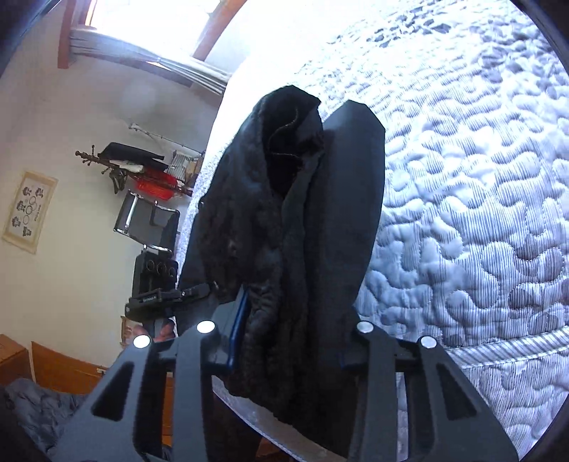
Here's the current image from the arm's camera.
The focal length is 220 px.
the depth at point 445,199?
12.6 centimeters

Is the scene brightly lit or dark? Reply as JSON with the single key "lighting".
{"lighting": "bright"}

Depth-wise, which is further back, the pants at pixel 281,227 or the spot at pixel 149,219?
the spot at pixel 149,219

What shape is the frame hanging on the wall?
The frame on the wall is rectangular.

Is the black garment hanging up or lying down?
The black garment is lying down on the bed.

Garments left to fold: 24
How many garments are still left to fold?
24 garments

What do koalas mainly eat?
Koalas mainly eat eucalyptus leaves.

